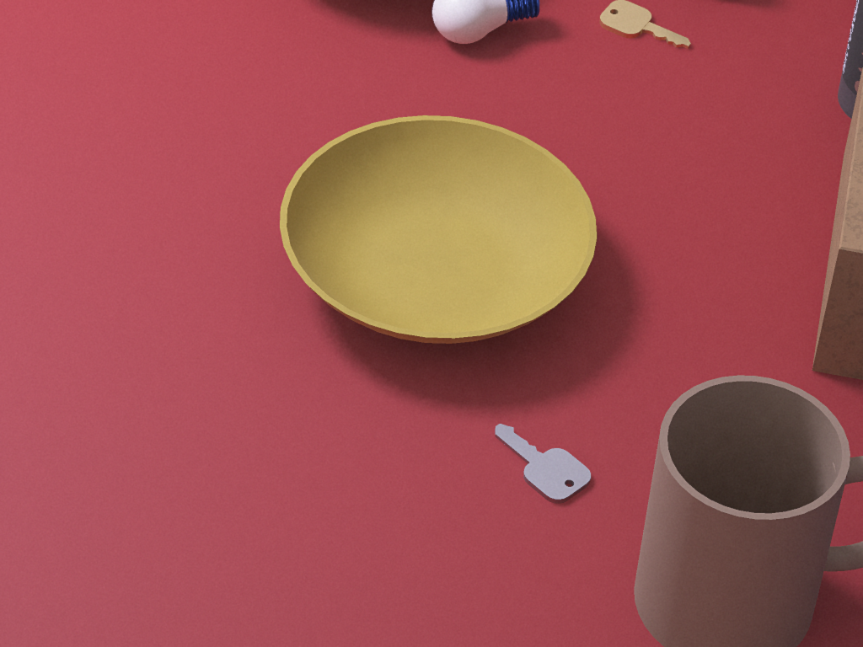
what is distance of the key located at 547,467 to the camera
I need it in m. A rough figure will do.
1.17
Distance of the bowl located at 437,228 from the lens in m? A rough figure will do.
1.26
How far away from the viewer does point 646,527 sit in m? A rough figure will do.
1.10
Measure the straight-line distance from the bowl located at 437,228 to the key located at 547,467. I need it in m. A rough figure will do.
0.15
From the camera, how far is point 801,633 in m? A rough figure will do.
1.11
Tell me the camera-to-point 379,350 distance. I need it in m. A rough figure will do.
1.22
